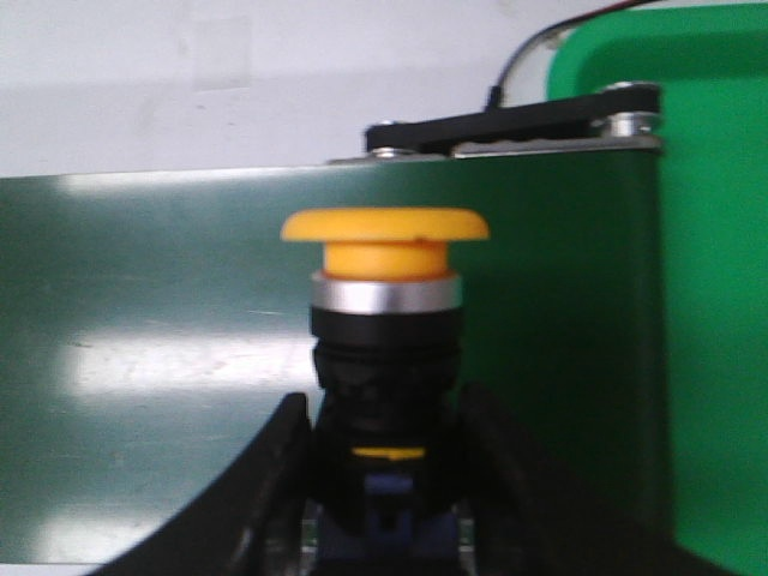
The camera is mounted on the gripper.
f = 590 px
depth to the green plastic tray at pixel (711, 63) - 0.29 m
